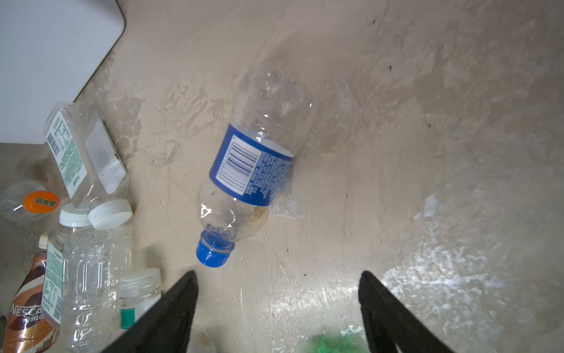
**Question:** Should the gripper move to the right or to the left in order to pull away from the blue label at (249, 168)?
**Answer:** right

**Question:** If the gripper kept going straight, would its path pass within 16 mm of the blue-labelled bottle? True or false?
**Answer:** false

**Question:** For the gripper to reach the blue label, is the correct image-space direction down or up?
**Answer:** up

